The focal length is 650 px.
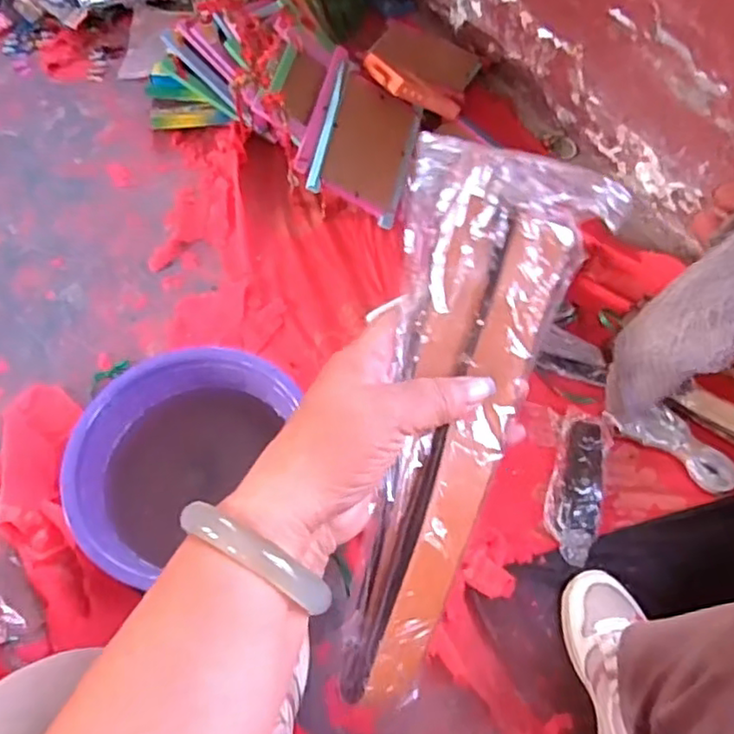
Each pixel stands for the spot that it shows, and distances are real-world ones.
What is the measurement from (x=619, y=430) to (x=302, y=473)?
720 mm

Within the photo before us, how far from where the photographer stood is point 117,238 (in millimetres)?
1060

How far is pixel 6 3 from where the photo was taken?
1346 millimetres

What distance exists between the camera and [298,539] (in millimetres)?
274

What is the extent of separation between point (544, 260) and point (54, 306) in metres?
0.88

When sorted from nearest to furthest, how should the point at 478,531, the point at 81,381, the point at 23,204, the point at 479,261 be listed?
1. the point at 479,261
2. the point at 478,531
3. the point at 81,381
4. the point at 23,204

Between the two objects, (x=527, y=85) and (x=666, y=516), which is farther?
(x=527, y=85)

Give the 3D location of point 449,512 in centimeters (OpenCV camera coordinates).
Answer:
(3.9, 6.8, 30.4)

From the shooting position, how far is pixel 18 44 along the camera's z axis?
1.30 metres

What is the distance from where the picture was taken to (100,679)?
0.829 ft

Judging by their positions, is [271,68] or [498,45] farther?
[498,45]

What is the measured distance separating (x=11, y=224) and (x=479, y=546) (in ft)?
2.91

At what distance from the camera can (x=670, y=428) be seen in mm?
872

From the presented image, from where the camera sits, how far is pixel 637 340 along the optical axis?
0.33 metres

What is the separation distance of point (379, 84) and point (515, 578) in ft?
2.53

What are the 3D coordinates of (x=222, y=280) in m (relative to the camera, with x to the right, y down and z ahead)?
(-0.225, -0.134, 1.013)

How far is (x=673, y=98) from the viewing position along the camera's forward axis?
38.13 inches

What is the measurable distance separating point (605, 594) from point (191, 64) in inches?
40.77

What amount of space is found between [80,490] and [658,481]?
723mm

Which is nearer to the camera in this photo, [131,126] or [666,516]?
[666,516]

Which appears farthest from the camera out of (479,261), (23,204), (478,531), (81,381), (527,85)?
(527,85)

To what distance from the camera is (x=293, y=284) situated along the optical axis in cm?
101.2

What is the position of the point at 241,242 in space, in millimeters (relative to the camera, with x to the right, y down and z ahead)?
(-200, -199, 1043)
